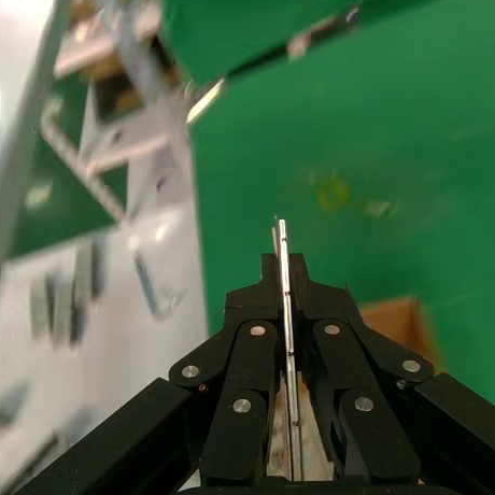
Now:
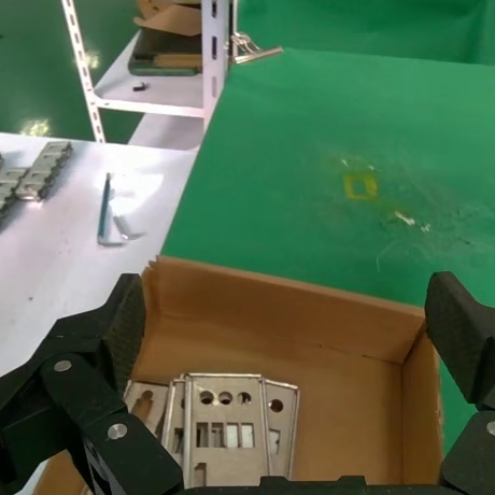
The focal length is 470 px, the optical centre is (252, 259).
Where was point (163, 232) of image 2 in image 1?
[199, 283]
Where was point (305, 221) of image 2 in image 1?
[302, 246]
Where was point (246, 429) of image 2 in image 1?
hidden
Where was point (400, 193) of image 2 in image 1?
[366, 185]
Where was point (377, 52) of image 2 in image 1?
[303, 17]
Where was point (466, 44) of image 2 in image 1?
out of view
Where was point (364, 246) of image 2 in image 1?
[354, 248]
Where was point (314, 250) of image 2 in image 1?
[318, 268]
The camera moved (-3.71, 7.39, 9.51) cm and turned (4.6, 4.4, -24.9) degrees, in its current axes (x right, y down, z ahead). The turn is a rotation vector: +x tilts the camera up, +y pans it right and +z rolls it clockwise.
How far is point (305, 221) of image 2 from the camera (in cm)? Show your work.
In image 1: (302, 246)
Lens distortion: small
Corrected for the turn = (302, 246) rotated by (-4.6, -4.4, 24.9) degrees = (260, 297)
Disparity in y = 297 - 221 = 76 px
Pixels from centre = 297 - 259 = 38 px
Depth = (focal length * move down - pixels from centre * move ahead) / disparity = (470 * 7.39 - 38 * 9.51) / 76 = (3473.3 - 361.38) / 76 = 3111.92 / 76 = 40.9 cm
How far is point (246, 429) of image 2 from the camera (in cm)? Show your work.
In image 1: hidden, so can't triangulate
Depth ≈ 26.3 cm
